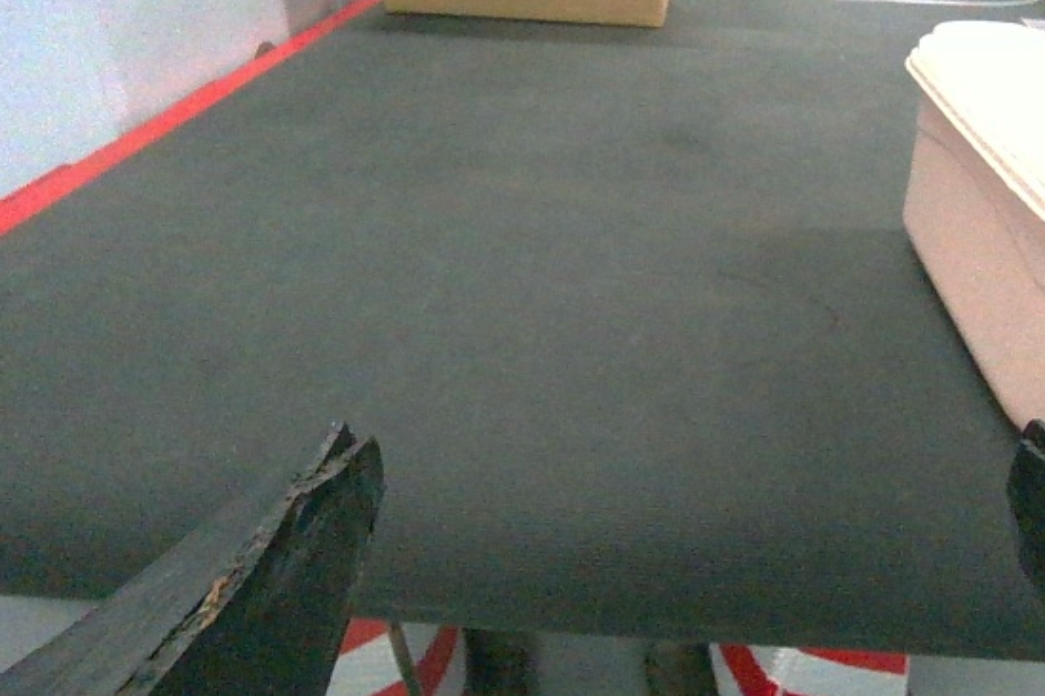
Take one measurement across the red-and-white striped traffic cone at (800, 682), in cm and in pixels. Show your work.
Actual span ≈ 23.2 cm
Edge pixels: (717, 682), (905, 682)
Apparent span = 905 − 717 = 188 px
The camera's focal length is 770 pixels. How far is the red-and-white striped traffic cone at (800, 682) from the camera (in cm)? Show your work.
Depth = focal length × actual span / apparent span = 770 × 23.2 / 188 = 95.0 cm
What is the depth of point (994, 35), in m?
0.521
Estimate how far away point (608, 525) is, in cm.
37.6
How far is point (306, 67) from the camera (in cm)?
98.2
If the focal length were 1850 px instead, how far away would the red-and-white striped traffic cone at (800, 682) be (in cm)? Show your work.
Depth = focal length × actual span / apparent span = 1850 × 23.2 / 188 = 228.3 cm
